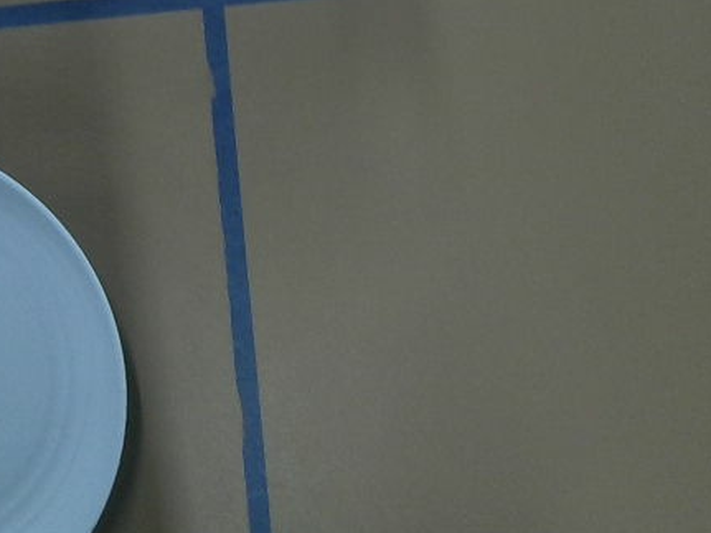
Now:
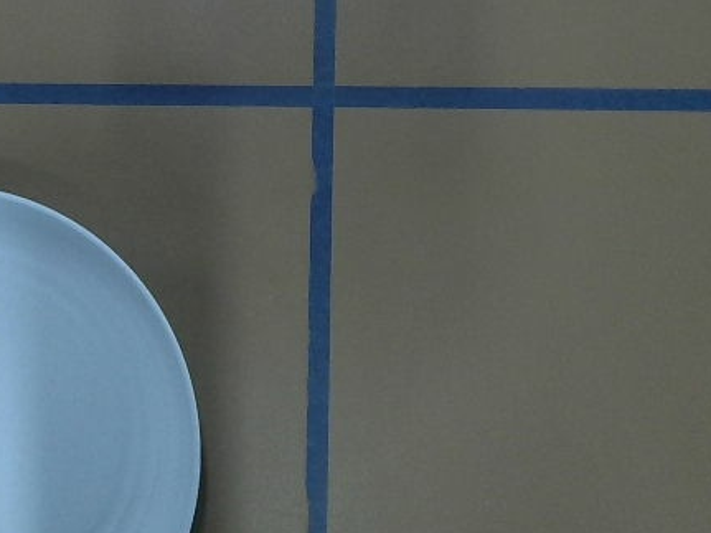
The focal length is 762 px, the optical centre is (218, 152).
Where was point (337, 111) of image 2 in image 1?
[227, 10]
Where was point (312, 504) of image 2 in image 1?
[244, 401]
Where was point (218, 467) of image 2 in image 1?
[148, 379]
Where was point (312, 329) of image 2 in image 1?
[226, 232]
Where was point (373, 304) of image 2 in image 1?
[284, 200]
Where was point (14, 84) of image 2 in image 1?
out of view
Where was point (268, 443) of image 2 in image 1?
[194, 349]
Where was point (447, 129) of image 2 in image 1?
[341, 16]
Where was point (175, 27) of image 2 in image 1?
out of view
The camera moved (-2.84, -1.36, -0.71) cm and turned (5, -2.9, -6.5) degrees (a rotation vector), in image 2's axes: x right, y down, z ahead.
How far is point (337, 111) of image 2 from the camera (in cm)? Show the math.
In image 1: (227, 10)
Lens distortion: small
Corrected for the turn = (227, 10) rotated by (-5, 2.9, 6.5) degrees = (277, 82)
Disparity in x = 277 - 337 = -60 px
Pixels from centre = 277 - 218 = 59 px
Depth = (focal length * move right - pixels from centre * move ahead) / disparity = (762 * (-2.84) - 59 * (-0.71)) / (-60) = (-2164.08 - (-41.89)) / (-60) = -2122.19 / (-60) = 35.4 cm
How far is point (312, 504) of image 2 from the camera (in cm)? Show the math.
In image 1: (244, 401)
Lens distortion: small
Corrected for the turn = (244, 401) rotated by (-5, 2.9, 6.5) degrees = (251, 481)
Disparity in x = 251 - 312 = -61 px
Pixels from centre = 251 - 218 = 33 px
Depth = (focal length * move right - pixels from centre * move ahead) / disparity = (762 * (-2.84) - 33 * (-0.71)) / (-61) = (-2164.08 - (-23.43)) / (-61) = -2140.65 / (-61) = 35.1 cm
